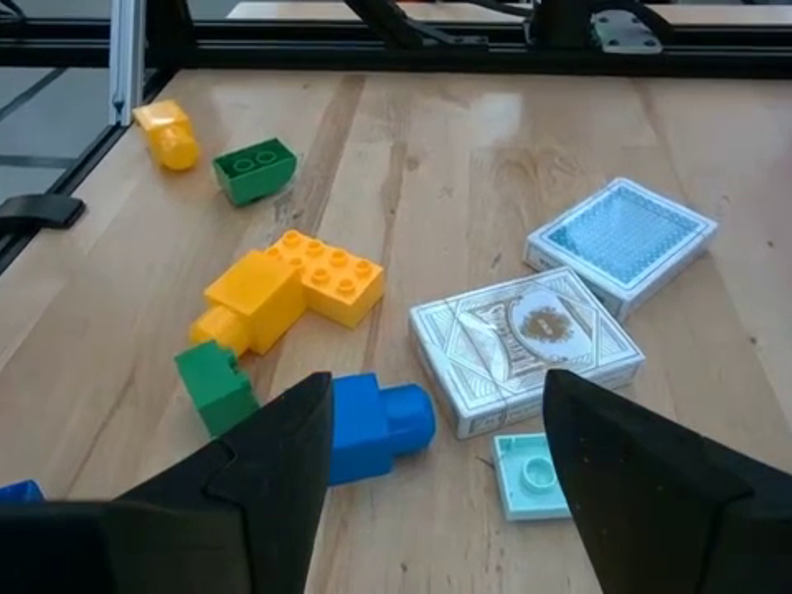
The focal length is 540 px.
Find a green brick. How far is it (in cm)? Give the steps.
Position in the image: (221, 383)
Endpoints: (191, 399), (242, 371)
Apparent size = sqrt((242 - 191)**2 + (399 - 371)**2) = 58 px
True size ~ 2.3 cm
Depth = focal length * true size / apparent size = 540 * 2.3 / 58 = 21.4 cm
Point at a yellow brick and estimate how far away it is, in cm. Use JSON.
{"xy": [292, 281], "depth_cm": 26.7}
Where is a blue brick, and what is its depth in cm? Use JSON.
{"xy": [380, 414], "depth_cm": 20.8}
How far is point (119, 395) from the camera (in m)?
0.254
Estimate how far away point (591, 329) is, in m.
0.248
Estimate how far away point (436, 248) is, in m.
0.320
